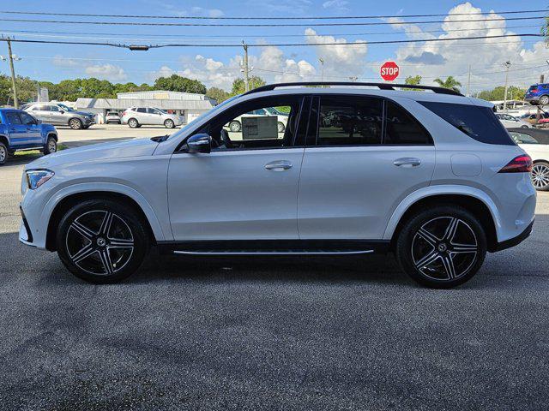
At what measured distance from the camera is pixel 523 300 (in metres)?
4.08

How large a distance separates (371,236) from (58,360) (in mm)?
2709

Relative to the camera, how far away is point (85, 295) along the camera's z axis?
407 centimetres

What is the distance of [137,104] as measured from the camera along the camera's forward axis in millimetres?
71688

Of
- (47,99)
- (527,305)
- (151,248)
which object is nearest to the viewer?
(527,305)

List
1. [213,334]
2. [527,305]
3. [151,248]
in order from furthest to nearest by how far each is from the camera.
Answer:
1. [151,248]
2. [527,305]
3. [213,334]

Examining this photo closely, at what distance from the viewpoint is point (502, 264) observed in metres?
5.17

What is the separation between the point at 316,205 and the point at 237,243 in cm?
81

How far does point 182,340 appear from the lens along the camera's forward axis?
3.26m

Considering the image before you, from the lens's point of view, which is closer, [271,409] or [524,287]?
[271,409]

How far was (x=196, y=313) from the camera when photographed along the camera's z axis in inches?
146

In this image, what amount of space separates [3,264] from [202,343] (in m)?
3.02

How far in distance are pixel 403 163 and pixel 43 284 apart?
3544mm

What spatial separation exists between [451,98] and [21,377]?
13.5 ft

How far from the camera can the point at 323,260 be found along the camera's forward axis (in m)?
5.22

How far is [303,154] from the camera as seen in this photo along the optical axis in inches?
162

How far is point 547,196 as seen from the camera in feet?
32.2

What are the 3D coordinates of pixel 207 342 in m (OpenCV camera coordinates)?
(-0.48, 0.97, 3.23)

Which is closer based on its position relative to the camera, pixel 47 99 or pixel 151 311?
pixel 151 311

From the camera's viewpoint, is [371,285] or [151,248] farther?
[151,248]

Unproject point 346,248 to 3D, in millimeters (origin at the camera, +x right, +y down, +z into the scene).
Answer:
(674, 403, 4246)

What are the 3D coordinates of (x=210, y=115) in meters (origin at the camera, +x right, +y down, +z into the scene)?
(-0.60, -0.84, 4.25)

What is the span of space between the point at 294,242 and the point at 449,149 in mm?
1634
